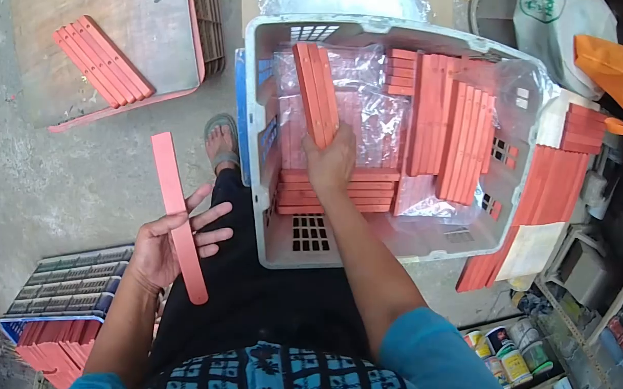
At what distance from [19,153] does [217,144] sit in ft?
2.544

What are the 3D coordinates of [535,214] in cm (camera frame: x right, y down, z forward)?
(62.2, 3.6, 70.6)

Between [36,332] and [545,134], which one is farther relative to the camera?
[36,332]

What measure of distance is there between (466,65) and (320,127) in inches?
11.78

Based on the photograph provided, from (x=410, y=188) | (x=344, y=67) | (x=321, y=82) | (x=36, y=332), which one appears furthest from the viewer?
(x=36, y=332)

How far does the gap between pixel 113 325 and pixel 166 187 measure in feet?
0.585

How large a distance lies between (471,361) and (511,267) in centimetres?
76.6

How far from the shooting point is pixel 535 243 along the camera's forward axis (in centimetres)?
80.6

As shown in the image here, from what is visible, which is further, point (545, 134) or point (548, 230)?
point (548, 230)

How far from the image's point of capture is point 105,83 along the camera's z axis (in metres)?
0.471

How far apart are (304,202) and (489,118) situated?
391 mm

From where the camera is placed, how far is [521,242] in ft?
2.539

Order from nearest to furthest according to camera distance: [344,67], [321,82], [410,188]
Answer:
[321,82], [344,67], [410,188]

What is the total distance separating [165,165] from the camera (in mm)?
350

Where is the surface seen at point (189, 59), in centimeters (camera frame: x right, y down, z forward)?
(-21.6, -25.6, 51.3)

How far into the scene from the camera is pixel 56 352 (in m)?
0.631

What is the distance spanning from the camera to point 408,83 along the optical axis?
20.03 inches

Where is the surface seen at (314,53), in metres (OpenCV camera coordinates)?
(0.008, -0.213, 0.440)

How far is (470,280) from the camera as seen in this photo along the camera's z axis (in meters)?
0.791

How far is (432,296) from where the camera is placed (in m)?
1.341

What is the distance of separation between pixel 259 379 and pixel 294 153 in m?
0.430

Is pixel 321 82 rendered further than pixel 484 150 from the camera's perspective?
No

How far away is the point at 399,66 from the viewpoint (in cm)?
49.2
